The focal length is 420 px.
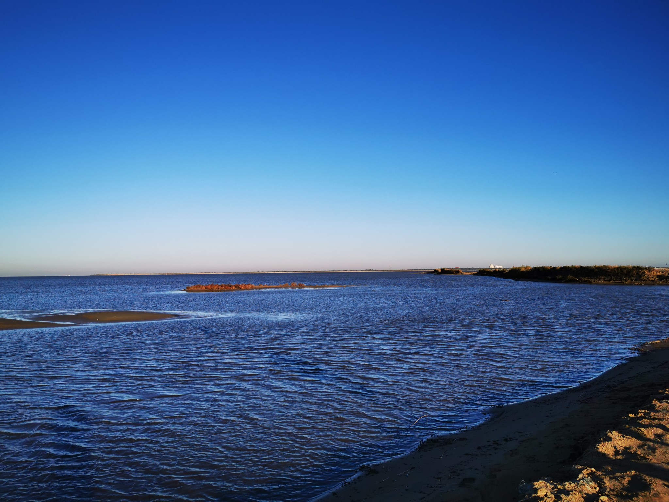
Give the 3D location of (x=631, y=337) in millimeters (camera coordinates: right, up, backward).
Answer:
(14554, -4232, -20391)

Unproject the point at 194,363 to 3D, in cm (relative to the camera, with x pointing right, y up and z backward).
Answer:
(-542, -438, -1616)

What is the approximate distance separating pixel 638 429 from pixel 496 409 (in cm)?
396

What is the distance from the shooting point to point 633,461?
5703mm

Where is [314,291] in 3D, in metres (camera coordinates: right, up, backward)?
(-3.48, -7.05, -72.12)

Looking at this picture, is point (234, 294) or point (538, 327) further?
point (234, 294)

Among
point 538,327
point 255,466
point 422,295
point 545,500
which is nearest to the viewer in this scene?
point 545,500

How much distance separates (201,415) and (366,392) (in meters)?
4.53

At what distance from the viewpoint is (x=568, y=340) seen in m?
20.1

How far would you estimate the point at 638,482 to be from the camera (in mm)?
5172

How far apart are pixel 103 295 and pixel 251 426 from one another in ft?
221

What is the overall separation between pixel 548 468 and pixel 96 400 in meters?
11.3

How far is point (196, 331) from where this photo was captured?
25.5 metres

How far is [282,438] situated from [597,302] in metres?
42.1

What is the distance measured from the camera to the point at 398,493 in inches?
249

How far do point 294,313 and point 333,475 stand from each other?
28.9 metres

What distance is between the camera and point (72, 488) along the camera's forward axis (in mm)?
7023

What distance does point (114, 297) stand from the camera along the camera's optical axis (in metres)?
61.1

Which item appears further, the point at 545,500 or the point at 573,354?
the point at 573,354

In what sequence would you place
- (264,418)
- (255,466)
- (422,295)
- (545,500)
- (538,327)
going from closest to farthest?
(545,500), (255,466), (264,418), (538,327), (422,295)

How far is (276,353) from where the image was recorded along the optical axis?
17891 millimetres

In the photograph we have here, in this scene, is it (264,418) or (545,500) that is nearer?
(545,500)

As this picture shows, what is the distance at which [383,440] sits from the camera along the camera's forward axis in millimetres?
8750
